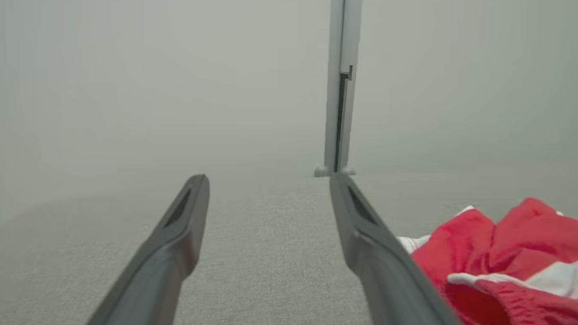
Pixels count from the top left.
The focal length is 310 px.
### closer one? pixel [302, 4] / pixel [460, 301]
pixel [460, 301]

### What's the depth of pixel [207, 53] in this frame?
0.704 m

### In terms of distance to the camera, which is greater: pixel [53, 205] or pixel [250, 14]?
pixel [250, 14]

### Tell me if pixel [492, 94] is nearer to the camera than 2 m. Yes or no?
yes

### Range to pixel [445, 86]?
0.781 m

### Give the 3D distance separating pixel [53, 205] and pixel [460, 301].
0.548 m

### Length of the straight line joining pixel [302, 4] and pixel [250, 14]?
0.118 m

